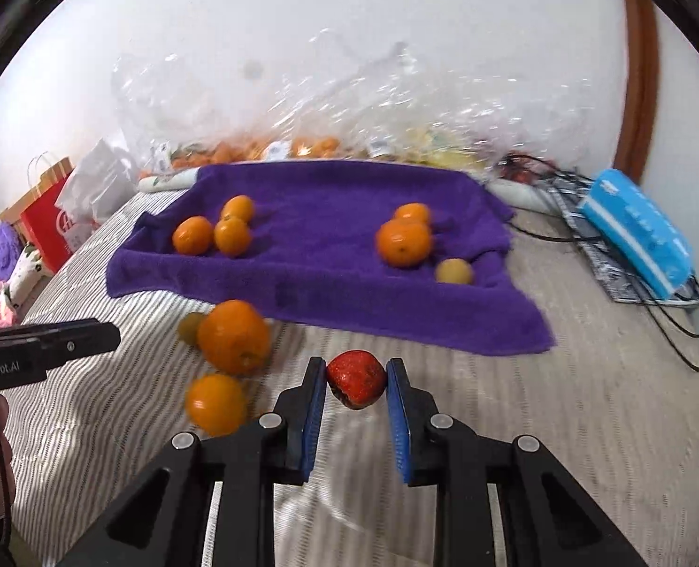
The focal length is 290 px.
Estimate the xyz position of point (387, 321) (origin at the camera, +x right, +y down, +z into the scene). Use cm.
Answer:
(2.4, 2.3, 17.9)

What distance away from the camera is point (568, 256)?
243mm

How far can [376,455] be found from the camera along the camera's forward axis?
12.8cm

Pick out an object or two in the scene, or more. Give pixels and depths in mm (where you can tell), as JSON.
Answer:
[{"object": "clear plastic bags", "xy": [304, 115]}, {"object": "loose oranges", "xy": [233, 336], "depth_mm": 151}, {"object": "purple towel", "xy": [322, 250], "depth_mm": 248}]

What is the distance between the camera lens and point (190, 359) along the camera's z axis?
0.569 feet

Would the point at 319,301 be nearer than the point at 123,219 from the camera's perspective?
Yes

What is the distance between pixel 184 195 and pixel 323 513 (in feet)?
1.122

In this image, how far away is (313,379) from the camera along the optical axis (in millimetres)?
100

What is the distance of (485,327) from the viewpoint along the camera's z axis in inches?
6.40

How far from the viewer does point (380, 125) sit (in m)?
0.366

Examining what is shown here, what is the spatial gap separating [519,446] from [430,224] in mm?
210

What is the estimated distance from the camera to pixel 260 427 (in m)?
0.072

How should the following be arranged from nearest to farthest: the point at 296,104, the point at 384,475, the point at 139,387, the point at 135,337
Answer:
1. the point at 384,475
2. the point at 139,387
3. the point at 135,337
4. the point at 296,104

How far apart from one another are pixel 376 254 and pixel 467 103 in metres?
0.295

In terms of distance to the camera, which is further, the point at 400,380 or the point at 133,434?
the point at 133,434

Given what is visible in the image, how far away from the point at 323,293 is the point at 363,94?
355 millimetres

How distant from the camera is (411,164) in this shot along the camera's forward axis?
0.318m

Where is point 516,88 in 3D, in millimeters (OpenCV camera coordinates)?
(273, -329, 340)
